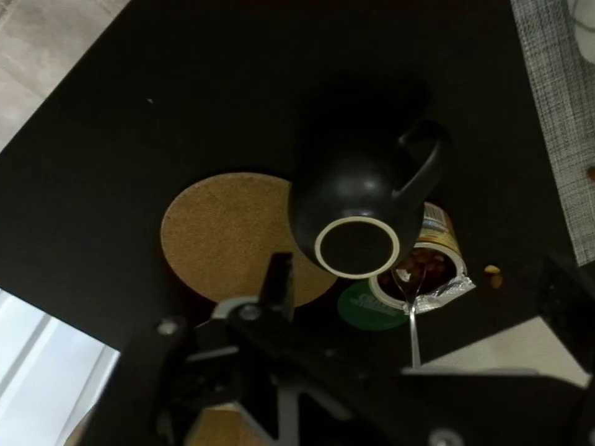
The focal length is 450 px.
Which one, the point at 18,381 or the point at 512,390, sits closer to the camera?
the point at 512,390

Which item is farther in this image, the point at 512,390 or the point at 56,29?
the point at 56,29

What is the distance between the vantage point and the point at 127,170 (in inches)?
16.70

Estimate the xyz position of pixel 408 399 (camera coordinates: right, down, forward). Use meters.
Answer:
(0.019, 0.030, 0.075)

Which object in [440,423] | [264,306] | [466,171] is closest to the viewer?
[440,423]

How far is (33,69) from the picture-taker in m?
1.225

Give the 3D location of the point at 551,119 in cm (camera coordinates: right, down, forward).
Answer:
(20.7, -8.4, 35.6)

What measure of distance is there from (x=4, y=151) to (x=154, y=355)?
1.333 feet

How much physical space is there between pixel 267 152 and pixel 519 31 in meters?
0.217

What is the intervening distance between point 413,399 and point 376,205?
235 millimetres

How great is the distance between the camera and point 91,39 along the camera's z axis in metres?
1.168

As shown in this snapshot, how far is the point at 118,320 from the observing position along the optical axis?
1.872 feet

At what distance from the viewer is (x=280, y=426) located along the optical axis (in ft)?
0.334

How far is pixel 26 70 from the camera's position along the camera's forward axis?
48.26 inches

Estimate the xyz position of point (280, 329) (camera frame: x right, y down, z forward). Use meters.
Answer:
(-0.004, 0.025, 0.108)

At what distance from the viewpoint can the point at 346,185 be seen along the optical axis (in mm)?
313

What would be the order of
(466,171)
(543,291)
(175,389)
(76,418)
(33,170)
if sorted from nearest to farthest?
(175,389)
(543,291)
(466,171)
(33,170)
(76,418)

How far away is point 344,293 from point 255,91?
0.246 metres

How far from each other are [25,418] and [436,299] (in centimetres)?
105.4

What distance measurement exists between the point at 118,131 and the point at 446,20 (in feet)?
0.913

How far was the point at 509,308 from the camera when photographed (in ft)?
1.664

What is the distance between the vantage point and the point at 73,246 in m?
0.491

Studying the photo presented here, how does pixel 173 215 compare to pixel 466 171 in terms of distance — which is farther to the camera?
pixel 173 215
